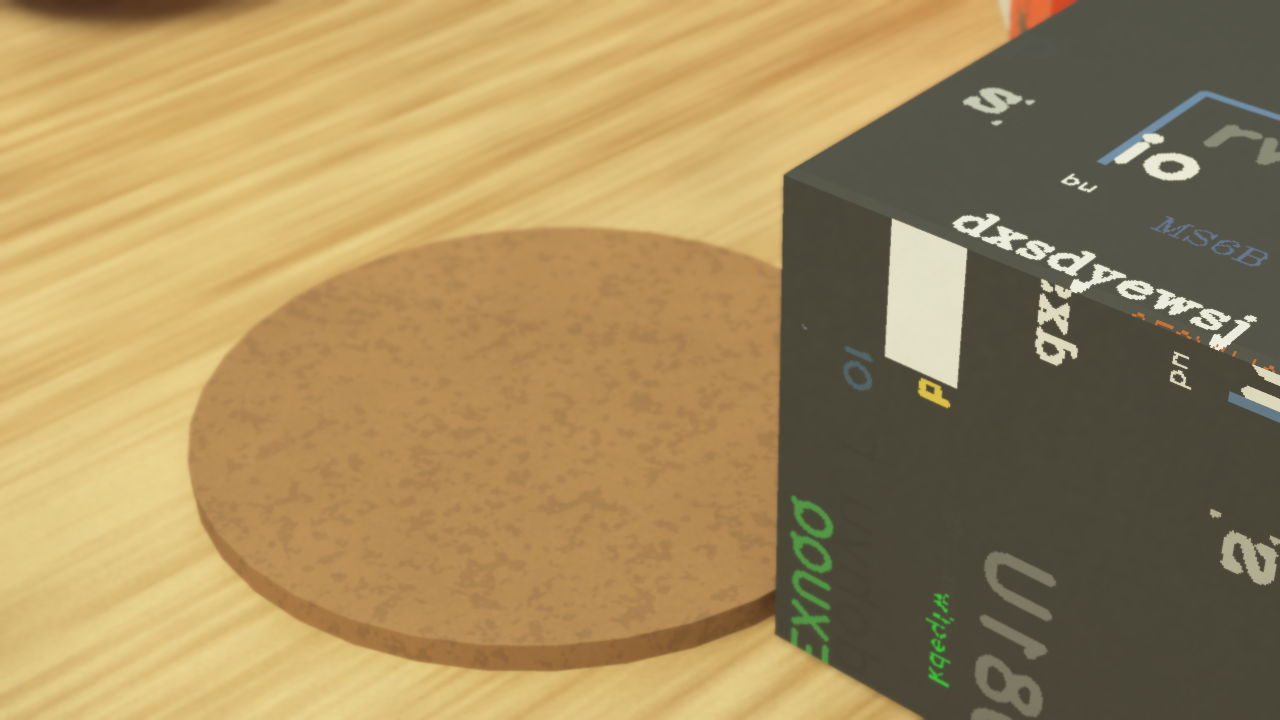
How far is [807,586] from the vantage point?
249mm

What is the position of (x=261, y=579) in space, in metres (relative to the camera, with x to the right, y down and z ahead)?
(-0.046, 0.027, 0.265)

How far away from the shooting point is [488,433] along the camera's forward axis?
287mm

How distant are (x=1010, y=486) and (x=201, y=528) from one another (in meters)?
0.111

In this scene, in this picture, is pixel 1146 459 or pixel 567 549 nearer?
pixel 1146 459

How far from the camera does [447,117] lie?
0.371 metres

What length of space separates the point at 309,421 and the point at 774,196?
9.3 centimetres

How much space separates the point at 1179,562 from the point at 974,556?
0.084ft

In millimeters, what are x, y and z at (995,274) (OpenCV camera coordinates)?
(34, -8, 209)

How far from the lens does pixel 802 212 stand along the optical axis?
8.79 inches

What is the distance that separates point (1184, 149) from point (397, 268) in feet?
0.445

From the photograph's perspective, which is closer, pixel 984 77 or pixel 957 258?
pixel 957 258

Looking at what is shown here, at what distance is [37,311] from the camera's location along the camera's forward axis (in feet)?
1.058

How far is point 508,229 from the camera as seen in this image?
0.340m

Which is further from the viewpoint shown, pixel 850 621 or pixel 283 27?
pixel 283 27

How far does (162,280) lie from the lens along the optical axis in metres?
0.329

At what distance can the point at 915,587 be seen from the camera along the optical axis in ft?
0.776
